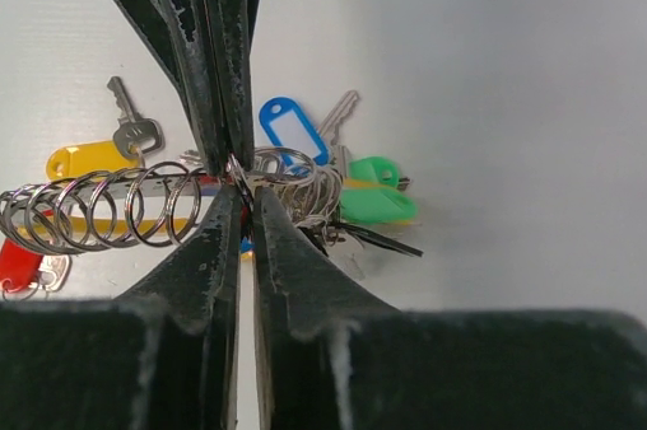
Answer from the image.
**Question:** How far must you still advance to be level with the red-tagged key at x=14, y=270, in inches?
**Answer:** 1.5 inches.

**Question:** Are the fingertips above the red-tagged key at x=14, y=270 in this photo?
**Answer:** Yes.

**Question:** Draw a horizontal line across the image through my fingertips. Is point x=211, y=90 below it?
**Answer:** No.

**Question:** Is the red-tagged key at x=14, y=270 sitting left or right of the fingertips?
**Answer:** Left.

